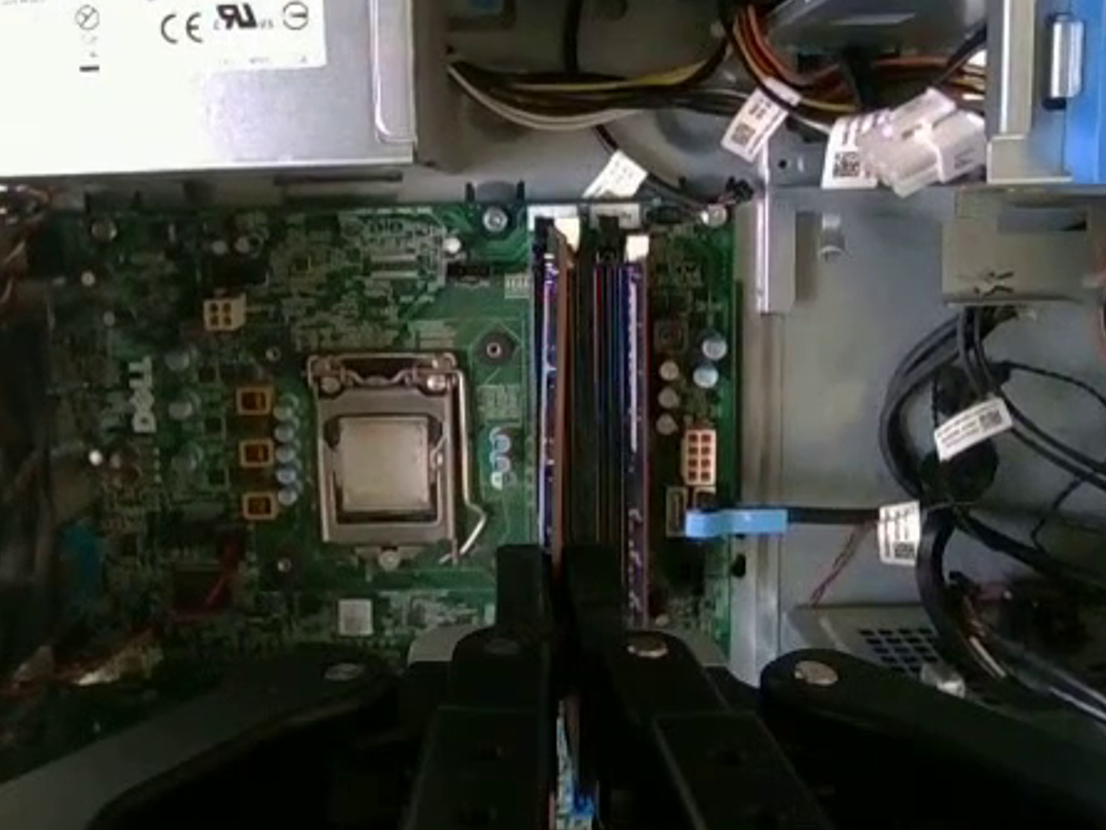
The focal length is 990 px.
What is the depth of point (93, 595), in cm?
34.5
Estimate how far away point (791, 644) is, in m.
0.344
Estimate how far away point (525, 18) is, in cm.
32.6
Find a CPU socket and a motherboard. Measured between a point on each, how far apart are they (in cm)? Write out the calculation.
CPU socket: pixel (391, 408), depth ≈ 33.0 cm
Motherboard: pixel (304, 391), depth ≈ 33.4 cm
Difference in the image plane ≈ 3.0 cm
Depth difference = 33.4 - 33.0 = 0.4 cm
Total distance = sqrt(difference in the image plane^2 + depth difference^2) = sqrt(3.0^2 + 0.4^2) = 3.0 cm
